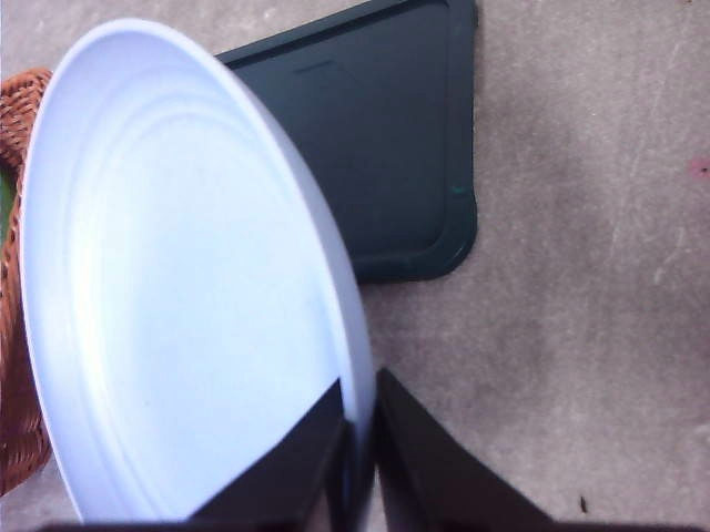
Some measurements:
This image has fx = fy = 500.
Q: Tell me whether point [444, 372] is closer to the camera than point [154, 67].
A: no
Q: What is the Euclidean distance between the plate at [190, 278] and point [128, 494]? Round it.
A: Taking depth into account, the plate at [190, 278] and point [128, 494] are 9cm apart.
Q: i need the depth for point [617, 458]
Round it.
A: The camera is separated from point [617, 458] by 18cm.
Q: Range to the plate at [190, 278]? Round it.
A: The plate at [190, 278] sits 18cm from the camera.
Q: What's the camera's distance to point [53, 124]? Round it.
A: Measured from the camera, point [53, 124] is 18cm away.
Q: Depth of point [97, 275] from the viewer? Round it.
A: From the viewpoint of this photo, point [97, 275] is 22cm away.
